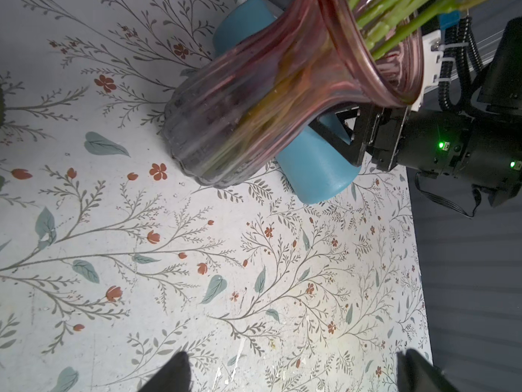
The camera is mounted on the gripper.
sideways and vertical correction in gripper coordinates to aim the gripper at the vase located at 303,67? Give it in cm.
right by 0.5 centimeters, up by 9.7 centimeters
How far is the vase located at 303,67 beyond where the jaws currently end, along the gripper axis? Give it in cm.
9.4 centimeters
